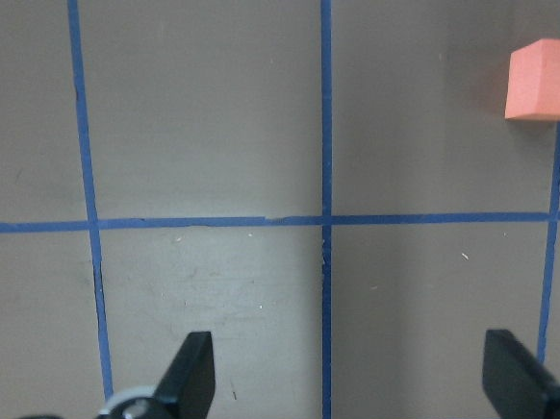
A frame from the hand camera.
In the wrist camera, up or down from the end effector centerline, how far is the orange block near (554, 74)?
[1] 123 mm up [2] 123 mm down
1
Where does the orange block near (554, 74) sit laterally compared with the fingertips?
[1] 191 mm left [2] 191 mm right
2
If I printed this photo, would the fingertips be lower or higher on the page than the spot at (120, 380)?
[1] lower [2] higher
2
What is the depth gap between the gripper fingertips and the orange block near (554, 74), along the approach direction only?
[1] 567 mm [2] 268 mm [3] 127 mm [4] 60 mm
2
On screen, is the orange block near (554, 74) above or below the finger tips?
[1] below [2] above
2
